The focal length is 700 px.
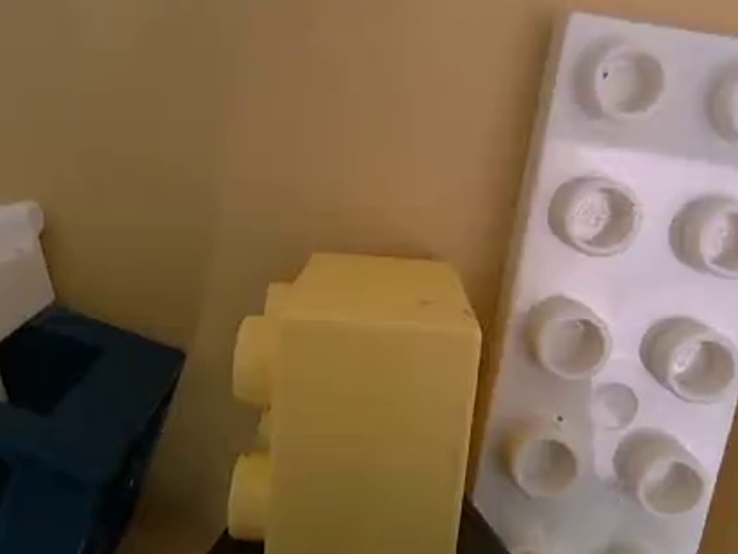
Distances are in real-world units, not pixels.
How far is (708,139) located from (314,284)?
0.053 m

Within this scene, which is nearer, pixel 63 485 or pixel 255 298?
pixel 63 485

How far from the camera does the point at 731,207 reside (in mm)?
88

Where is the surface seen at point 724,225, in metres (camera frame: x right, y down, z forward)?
(0.046, -0.007, 0.090)

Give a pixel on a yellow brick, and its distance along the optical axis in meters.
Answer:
(371, 460), 0.072 meters

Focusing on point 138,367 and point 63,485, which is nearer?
point 63,485

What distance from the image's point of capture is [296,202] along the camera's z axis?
99 mm

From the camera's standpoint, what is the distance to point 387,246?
9.9cm

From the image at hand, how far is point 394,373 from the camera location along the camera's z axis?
7.1 cm

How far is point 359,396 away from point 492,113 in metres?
0.046

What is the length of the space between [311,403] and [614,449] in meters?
0.047

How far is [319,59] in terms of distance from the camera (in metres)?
0.095

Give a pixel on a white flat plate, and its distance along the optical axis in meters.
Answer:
(656, 317), 0.092 meters

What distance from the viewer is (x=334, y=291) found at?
0.081 meters

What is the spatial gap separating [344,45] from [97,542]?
0.232 ft

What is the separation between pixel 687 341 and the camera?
9.0 centimetres

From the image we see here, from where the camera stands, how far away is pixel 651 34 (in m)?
0.088

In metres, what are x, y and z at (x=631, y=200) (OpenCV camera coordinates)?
(0.033, -0.010, 0.089)
